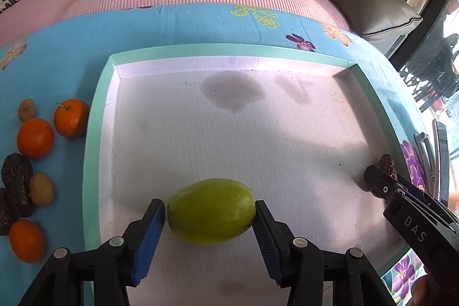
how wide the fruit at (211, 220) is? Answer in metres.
Approx. 0.052 metres.

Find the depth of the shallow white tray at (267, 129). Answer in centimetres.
Approx. 16.7 centimetres.

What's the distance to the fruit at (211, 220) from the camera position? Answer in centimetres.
Approx. 10.1 centimetres.

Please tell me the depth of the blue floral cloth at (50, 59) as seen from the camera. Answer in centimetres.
Approx. 19.0 centimetres.

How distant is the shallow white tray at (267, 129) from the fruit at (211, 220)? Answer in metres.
Approx. 0.100 metres.

